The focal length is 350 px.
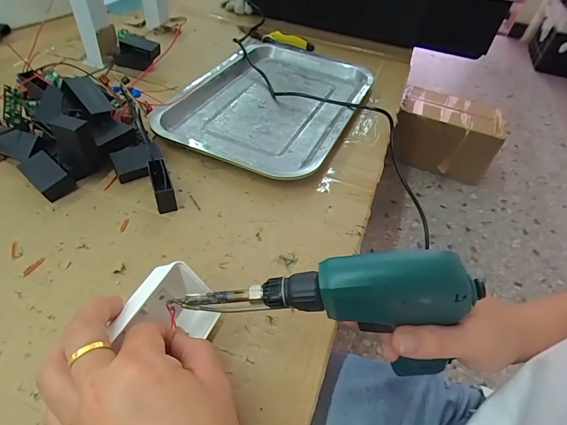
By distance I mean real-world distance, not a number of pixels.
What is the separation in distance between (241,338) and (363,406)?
0.131 metres

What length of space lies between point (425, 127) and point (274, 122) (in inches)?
54.44

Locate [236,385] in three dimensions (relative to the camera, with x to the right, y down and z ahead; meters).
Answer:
(-0.031, 0.117, 0.238)

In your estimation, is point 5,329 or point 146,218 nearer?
point 5,329

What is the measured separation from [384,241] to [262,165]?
44.03 inches

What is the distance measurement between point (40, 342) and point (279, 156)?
280 millimetres

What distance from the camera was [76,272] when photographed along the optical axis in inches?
11.30

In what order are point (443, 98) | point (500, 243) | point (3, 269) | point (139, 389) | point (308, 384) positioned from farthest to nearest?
point (443, 98)
point (500, 243)
point (3, 269)
point (308, 384)
point (139, 389)

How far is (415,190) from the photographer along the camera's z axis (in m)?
1.667

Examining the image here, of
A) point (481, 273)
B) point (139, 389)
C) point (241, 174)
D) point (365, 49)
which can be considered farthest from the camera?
point (481, 273)

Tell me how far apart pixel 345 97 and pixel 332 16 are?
0.429 meters

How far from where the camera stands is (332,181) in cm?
38.5

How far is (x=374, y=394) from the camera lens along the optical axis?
311mm

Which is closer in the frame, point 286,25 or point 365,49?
point 365,49

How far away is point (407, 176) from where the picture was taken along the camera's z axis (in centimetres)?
172.4

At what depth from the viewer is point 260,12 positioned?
0.702 m

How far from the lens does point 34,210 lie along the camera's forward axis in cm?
32.7

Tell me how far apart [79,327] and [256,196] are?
213 mm

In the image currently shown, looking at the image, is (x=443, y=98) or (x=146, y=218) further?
(x=443, y=98)

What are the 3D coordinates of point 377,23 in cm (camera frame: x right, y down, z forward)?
(21.5, -43.2, 80.6)

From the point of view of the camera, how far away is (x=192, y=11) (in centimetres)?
75.3

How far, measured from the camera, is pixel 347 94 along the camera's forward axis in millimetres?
534

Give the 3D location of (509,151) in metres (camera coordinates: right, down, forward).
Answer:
(1.290, -0.350, 2.010)
